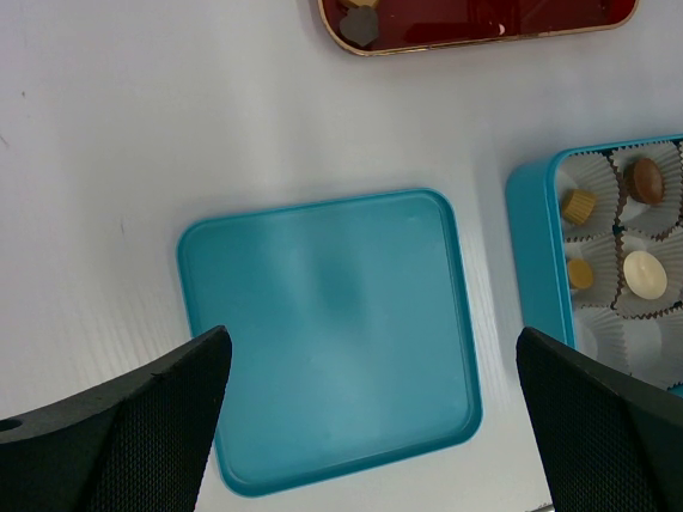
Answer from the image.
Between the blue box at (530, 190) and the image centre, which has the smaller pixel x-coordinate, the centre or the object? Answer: the centre
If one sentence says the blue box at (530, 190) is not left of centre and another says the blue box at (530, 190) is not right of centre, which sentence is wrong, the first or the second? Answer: the second
